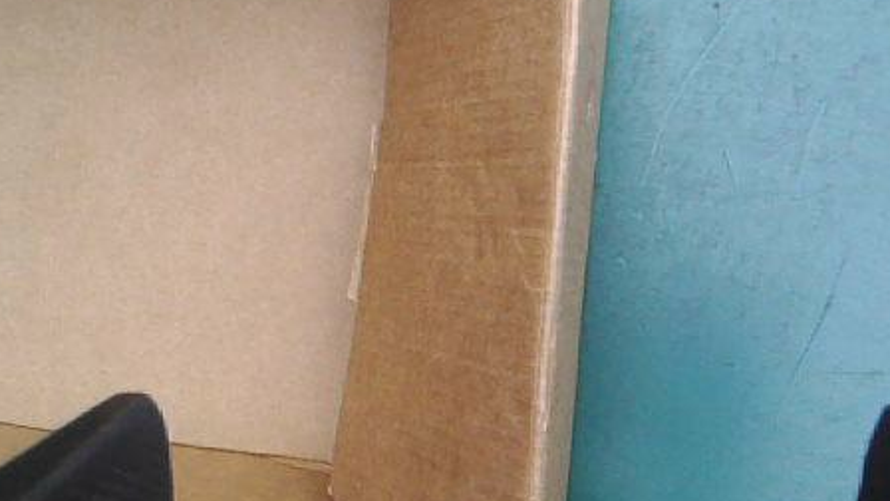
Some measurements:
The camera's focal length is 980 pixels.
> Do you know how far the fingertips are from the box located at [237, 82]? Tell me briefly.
Looks like 27 cm.
